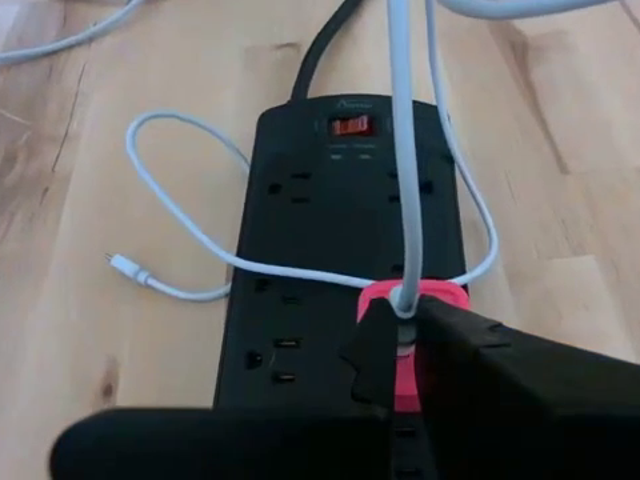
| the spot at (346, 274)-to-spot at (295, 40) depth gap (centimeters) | 11.7 |
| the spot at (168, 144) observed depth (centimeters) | 25.4 |
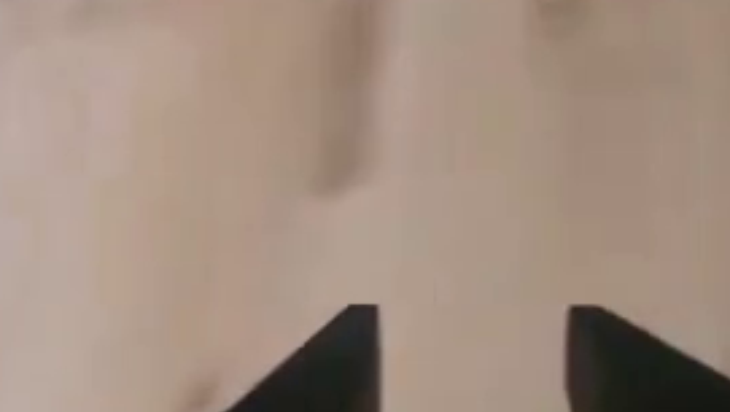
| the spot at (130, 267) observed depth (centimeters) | 25.3 |
